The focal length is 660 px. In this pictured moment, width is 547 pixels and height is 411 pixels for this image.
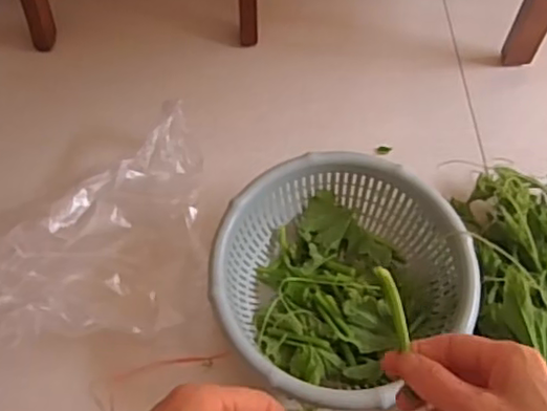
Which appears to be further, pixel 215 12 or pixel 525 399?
pixel 215 12

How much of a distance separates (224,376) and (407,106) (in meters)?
0.46

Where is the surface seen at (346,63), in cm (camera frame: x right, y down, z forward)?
(11.1, -21.8, 98.3)

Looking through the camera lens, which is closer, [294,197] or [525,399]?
[525,399]

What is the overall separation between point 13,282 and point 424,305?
0.46 metres

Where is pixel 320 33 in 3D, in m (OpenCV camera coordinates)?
(0.072, -0.270, 1.002)

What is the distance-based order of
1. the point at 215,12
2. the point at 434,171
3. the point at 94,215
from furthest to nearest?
the point at 215,12
the point at 434,171
the point at 94,215

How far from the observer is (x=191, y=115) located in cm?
93.9

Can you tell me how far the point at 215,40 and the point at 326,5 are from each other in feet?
0.62

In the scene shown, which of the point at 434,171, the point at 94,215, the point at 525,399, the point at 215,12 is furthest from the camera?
the point at 215,12

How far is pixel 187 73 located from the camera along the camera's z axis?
974mm

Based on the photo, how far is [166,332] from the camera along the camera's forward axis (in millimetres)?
792

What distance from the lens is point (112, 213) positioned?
30.24 inches

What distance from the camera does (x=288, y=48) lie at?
989 millimetres

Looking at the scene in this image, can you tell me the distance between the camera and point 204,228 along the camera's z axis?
2.558 ft

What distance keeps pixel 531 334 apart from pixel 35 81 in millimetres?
747

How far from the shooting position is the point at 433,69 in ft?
3.21

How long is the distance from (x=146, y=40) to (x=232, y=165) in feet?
0.92

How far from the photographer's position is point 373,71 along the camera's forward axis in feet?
3.21

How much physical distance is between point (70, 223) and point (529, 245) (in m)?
0.53

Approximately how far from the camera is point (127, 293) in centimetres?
74.6

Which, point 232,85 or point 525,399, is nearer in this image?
point 525,399

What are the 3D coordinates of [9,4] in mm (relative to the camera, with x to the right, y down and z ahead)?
(-438, -334, 1058)
